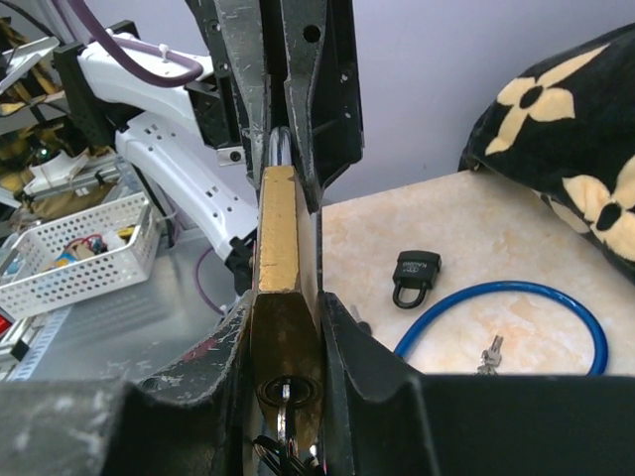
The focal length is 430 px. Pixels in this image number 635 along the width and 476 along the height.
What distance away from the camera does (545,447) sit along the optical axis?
31mm

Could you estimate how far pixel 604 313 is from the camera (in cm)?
46.4

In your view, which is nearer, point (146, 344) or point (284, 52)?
point (284, 52)

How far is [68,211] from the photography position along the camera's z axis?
4.244 ft

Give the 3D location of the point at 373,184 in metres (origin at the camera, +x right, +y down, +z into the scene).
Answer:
(0.107, -0.102, 0.828)

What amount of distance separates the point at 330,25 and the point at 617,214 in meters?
0.394

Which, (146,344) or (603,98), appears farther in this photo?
(146,344)

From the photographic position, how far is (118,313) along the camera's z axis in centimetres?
71.2

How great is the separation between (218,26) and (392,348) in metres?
0.411

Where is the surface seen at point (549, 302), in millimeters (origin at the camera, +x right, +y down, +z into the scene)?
(266, 75, 495)

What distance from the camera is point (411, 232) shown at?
26.28 inches

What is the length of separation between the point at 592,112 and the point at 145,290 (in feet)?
2.308

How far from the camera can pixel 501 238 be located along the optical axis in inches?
23.61

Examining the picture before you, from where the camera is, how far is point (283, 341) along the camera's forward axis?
10.1 cm

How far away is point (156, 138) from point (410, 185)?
0.447 metres

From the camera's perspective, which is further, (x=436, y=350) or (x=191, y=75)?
(x=436, y=350)

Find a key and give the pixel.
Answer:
(284,421)

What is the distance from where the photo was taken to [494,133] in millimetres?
618
